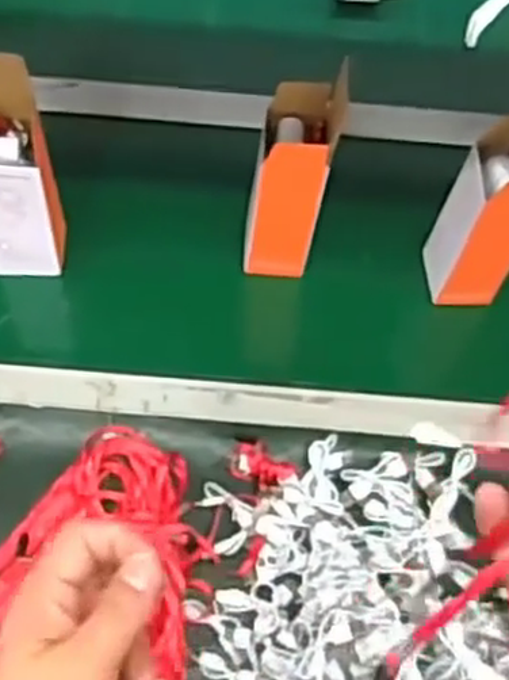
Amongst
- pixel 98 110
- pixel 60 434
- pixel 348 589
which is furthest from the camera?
pixel 98 110

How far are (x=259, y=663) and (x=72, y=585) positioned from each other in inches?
12.75

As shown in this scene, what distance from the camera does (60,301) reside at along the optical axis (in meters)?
0.93

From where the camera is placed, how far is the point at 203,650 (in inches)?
29.21

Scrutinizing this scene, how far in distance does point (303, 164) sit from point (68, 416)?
12.04 inches

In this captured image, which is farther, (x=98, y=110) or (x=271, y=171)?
(x=98, y=110)

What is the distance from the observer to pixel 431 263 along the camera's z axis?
924 millimetres

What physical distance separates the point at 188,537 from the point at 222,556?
0.04 meters

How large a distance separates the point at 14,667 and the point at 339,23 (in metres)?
0.91

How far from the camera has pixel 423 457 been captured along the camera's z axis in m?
0.83

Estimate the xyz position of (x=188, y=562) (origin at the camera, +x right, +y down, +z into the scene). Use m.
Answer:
(-0.053, 0.177, 0.760)

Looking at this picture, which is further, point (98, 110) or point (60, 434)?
point (98, 110)

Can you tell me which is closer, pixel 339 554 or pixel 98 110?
pixel 339 554

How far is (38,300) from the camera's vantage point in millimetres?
909

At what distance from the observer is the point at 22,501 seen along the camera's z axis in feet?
2.59

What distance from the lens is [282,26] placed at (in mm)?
1158

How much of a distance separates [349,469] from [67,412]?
254 millimetres

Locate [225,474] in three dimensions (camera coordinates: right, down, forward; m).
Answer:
(-0.026, 0.115, 0.814)

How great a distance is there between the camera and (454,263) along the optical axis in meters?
0.85

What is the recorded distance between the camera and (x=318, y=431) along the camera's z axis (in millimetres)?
830

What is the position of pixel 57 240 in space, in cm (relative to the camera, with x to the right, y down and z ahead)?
(-18.6, -9.4, 86.4)

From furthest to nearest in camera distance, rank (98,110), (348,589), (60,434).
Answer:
(98,110) → (60,434) → (348,589)

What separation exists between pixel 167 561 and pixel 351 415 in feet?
0.70
